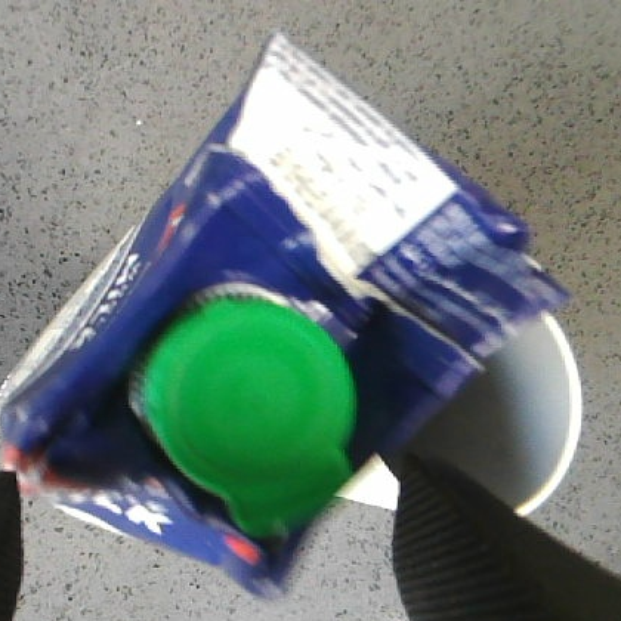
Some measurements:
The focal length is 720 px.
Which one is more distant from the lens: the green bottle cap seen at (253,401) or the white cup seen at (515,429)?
white cup
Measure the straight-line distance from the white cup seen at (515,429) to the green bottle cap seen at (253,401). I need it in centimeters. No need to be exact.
19
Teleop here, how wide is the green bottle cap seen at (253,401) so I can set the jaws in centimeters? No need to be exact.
4
